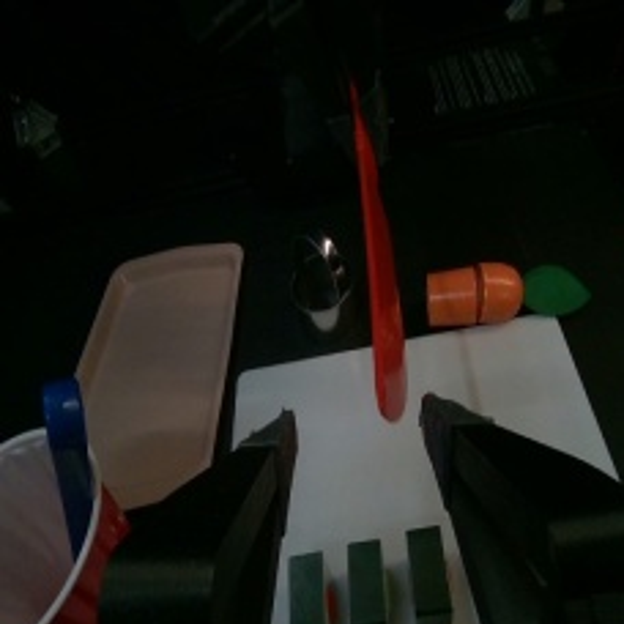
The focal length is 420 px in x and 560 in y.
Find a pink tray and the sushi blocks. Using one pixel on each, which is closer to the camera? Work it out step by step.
Pink tray: pixel (154, 343), depth ~ 39.2 cm
Sushi blocks: pixel (351, 589), depth ~ 22.6 cm
Compare the depths: 22.6 < 39.2
Closer to the camera: sushi blocks
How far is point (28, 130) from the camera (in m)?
0.636
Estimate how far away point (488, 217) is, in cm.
40.5
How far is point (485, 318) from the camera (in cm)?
33.4
